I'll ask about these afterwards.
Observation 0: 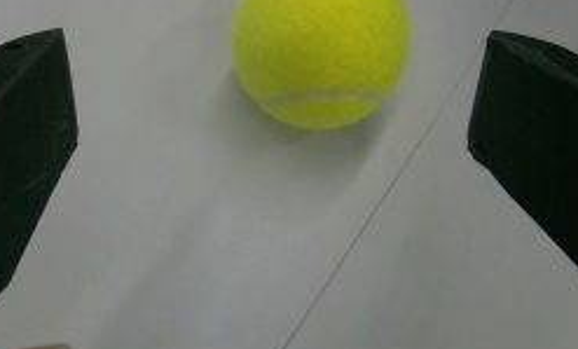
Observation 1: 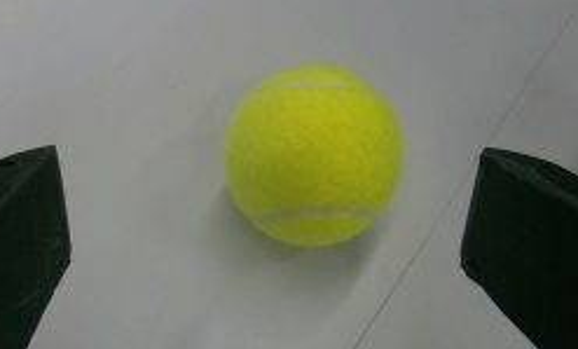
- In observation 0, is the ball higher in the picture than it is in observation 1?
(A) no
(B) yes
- B
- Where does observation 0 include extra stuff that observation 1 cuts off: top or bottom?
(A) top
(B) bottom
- B
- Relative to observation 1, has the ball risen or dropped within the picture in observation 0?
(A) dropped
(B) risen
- B
